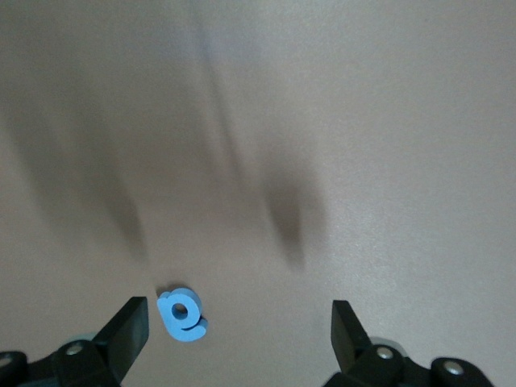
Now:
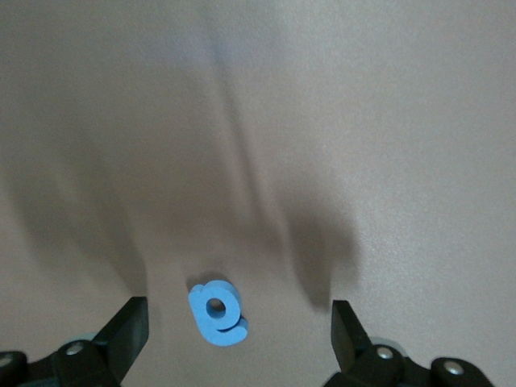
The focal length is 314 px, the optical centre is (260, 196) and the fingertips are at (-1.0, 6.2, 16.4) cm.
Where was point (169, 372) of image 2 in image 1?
[143, 364]
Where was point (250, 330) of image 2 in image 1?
[209, 328]
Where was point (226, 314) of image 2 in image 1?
[188, 315]
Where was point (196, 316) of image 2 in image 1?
[163, 318]
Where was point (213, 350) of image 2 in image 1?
[179, 345]
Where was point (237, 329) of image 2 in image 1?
[197, 328]
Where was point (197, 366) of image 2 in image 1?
[166, 358]
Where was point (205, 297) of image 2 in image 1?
[171, 302]
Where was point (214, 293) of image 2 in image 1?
[178, 299]
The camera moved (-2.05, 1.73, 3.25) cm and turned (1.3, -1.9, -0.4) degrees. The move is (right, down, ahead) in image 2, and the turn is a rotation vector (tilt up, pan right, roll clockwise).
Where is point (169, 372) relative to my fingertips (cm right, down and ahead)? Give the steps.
Match in image 1: (143, 364)
Lens distortion: small
Without the rotation = (143, 364) rotated by (-1.3, 1.9, 0.4) degrees = (152, 370)
Parallax in x = 152 − 169 = -17 px
Pixels from centre = 152 − 260 = -108 px
Depth = (focal length × move right − pixels from centre × move ahead) / parallax = (314 × (-2.05) − (-108) × 3.25) / (-17) = (-643.7 − (-351)) / (-17) = -292.7 / (-17) = 17.2 cm
Right of the camera ≈ -5.0 cm
Down from the camera ≈ 9.8 cm
From the fingertips = (right, down, depth) − fingertips = (-5.0, 9.8, 17.2) − (-1.0, 6.2, 16.4) = (-4.0, 3.6, 0.8) cm
If I closed now, would that point be between the fingertips? no
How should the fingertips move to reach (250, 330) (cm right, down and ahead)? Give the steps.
Match in image 1: (209, 328)
Lens distortion: small
Without the rotation = (209, 328) rotated by (-1.3, 1.9, 0.4) degrees = (218, 335)
Parallax in x = 218 − 250 = -32 px
Pixels from centre = 218 − 260 = -42 px
Depth = (focal length × move right − pixels from centre × move ahead) / parallax = (314 × (-2.05) − (-42) × 3.25) / (-32) = (-643.7 − (-136.5)) / (-32) = -507.2 / (-32) = 15.8 cm
Right of the camera = (x − centre x) × depth / focal length = (250 − 260) × 15.8 / 314 = -0.5 cm
Down from the camera = (y − centre y) × depth / focal length = (330 − 196) × 15.8 / 314 = 6.7 cm
From the fingertips = (right, down, depth) − fingertips = (-0.5, 6.7, 15.8) − (-1.0, 6.2, 16.4) = (0.5, 0.5, -0.6) cm
If I closed now, would that point be between the fingertips? yes
